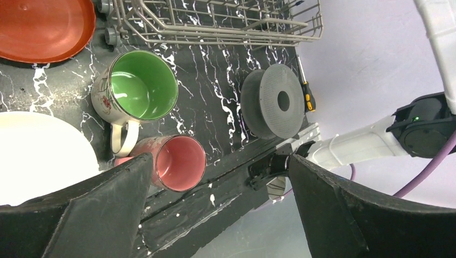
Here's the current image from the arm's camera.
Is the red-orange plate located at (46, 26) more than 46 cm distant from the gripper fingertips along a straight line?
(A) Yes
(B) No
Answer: B
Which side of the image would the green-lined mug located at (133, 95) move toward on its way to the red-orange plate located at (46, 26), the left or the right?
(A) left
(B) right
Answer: A
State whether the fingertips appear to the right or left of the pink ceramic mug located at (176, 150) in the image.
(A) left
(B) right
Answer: B
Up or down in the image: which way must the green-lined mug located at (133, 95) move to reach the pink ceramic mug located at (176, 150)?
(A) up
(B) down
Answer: B
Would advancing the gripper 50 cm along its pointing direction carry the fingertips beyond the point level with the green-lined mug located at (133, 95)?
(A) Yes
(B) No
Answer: A
